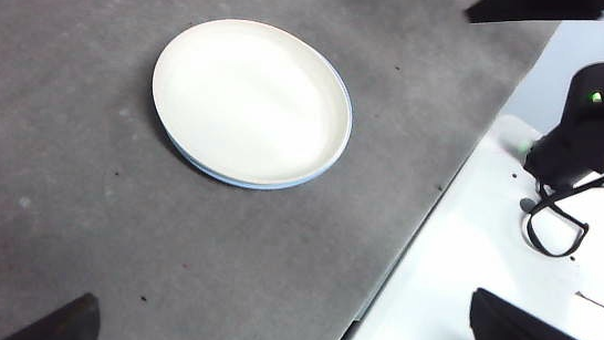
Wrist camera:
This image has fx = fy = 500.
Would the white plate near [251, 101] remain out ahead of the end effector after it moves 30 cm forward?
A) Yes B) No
A)
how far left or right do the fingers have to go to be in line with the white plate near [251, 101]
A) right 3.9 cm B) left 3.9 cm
B)
